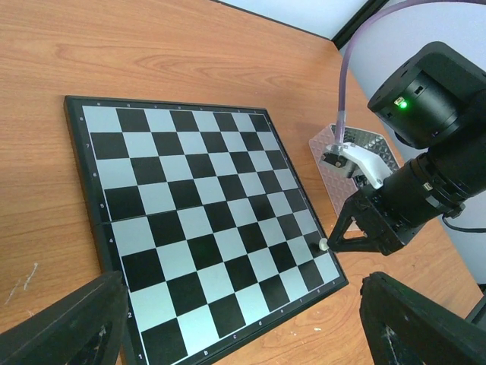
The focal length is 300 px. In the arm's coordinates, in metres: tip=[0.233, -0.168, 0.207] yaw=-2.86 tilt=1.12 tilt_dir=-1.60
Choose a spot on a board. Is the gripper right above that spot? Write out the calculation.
Board: pixel (201, 212)
Where the gripper would land: (117, 344)
Error right in the picture ≈ 0.058 m
Error up in the picture ≈ 0.129 m
Picture right, in the arm's axes = (cos(yaw), sin(yaw)) = (cos(-2.86), sin(-2.86)) = (-0.961, -0.278)
Picture up, in the arm's axes = (-sin(yaw), cos(yaw)) = (0.278, -0.961)
Move = error right · picture right + error up · picture up = 0.058 · (-0.961, -0.278) + 0.129 · (0.278, -0.961) = (-0.020, -0.140) m
Goal = tip + move = (0.233, -0.168) + (-0.020, -0.140) = (0.213, -0.308) m
Distance to move = √((-0.020)² + (-0.140)²) = 0.141 m
Lined up (within 0.02 m)? 0.141 ≥ 0.02, so no
